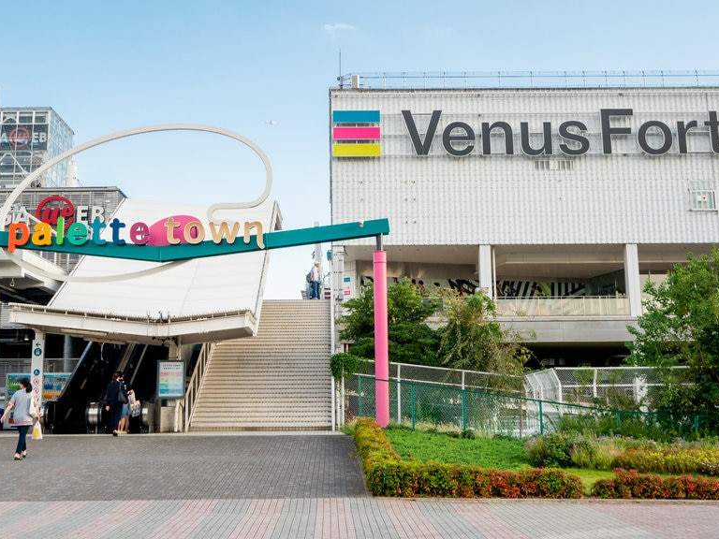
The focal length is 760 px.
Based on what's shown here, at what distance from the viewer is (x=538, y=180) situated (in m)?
36.3

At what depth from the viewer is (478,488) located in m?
11.6

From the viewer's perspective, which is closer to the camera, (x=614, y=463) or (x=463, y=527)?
(x=463, y=527)

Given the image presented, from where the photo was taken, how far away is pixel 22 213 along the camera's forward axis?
89.2 feet

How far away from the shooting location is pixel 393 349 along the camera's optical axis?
25.1 m

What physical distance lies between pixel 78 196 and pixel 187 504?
31.6 metres

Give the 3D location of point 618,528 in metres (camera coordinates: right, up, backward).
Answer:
(3.30, -3.30, -9.84)

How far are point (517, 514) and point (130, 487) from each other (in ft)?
20.4

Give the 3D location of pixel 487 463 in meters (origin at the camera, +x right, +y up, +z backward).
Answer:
(2.41, -3.68, -14.50)

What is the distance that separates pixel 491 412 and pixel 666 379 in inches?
166

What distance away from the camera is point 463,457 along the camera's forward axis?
49.2 feet

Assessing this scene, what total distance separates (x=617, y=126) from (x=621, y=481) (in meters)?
28.1

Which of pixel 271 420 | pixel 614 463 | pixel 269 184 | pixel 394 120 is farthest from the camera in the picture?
pixel 394 120

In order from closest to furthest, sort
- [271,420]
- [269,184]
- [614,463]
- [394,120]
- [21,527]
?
[21,527]
[614,463]
[269,184]
[271,420]
[394,120]

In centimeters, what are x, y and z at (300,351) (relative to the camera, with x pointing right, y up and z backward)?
(-217, -298, -2752)

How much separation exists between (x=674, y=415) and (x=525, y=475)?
8241mm

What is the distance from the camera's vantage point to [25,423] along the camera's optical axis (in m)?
15.1

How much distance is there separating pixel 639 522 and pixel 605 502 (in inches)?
51.7

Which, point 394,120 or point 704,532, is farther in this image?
point 394,120

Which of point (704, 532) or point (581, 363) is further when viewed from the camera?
point (581, 363)

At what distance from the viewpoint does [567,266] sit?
3971 cm

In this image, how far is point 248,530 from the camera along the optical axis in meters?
9.46

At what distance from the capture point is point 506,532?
31.0 feet
